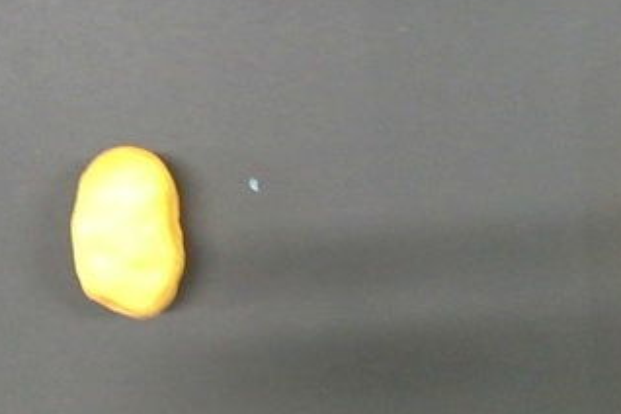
<question>How wide is the lumpy yellow-orange potato @ x=125, y=213 from the gripper's point of view?</question>
<answer>Approx. 57 mm</answer>
<question>Depth estimate for the lumpy yellow-orange potato @ x=125, y=213, please.</question>
<answer>Approx. 396 mm</answer>
